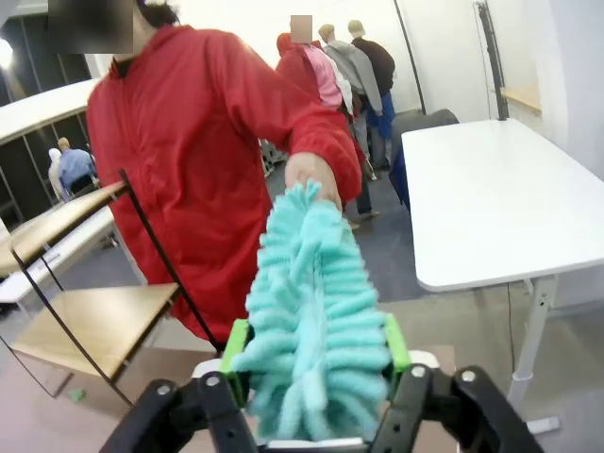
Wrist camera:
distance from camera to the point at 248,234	67.9 cm
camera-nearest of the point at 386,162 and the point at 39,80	The point at 386,162
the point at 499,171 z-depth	88.1 cm
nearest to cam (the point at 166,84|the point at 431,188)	The point at 166,84
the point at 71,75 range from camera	542.6 cm
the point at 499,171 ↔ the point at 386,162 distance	237.6 cm
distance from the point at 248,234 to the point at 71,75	752.9 cm
